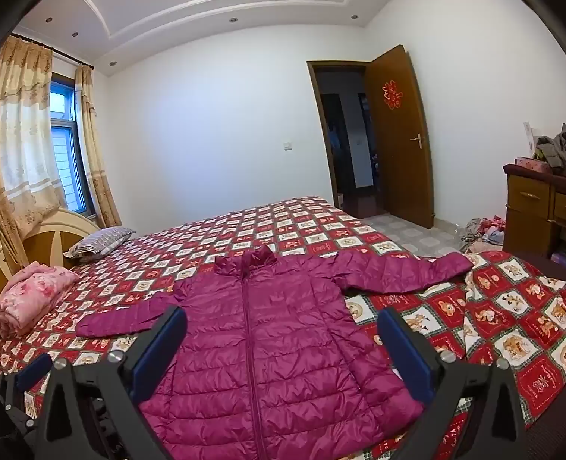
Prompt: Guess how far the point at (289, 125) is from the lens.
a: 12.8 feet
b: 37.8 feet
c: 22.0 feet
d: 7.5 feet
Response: d

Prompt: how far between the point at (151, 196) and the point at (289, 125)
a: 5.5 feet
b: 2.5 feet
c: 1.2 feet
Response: a

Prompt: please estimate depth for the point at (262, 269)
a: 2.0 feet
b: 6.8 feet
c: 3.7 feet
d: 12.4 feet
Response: a

